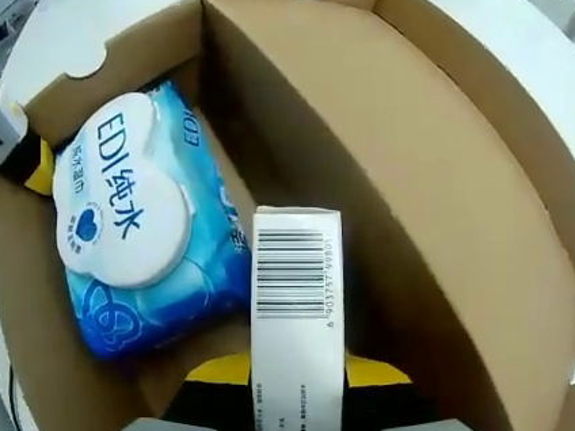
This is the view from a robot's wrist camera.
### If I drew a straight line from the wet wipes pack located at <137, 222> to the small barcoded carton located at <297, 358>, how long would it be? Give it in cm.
8.0

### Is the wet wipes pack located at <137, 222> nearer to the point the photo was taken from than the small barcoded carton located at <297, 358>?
nope

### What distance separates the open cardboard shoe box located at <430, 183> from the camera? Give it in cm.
8.9

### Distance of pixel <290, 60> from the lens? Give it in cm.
10.0

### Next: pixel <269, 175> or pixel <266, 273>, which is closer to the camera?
pixel <266, 273>

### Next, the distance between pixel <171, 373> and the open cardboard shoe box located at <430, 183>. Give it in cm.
16.0

